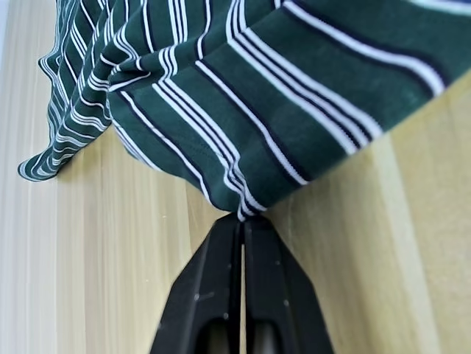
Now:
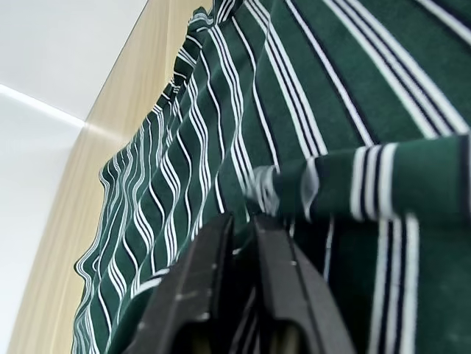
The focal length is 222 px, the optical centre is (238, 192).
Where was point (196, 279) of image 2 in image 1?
on the gripper
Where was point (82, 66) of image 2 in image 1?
out of view
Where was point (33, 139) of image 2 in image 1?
out of view
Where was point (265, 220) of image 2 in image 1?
on the gripper
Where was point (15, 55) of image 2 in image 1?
out of view
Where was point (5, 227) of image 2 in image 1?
out of view
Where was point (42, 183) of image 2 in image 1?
out of view
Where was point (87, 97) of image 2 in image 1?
out of view
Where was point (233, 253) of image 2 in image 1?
on the gripper
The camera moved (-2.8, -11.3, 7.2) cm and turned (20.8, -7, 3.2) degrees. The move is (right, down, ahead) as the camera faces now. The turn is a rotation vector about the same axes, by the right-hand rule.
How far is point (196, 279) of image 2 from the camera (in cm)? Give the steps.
Match in image 1: it moves with the camera, so can't triangulate
Depth ≈ 6.2 cm
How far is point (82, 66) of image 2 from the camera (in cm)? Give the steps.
Match in image 1: out of view, so can't triangulate
Depth ≈ 68.2 cm
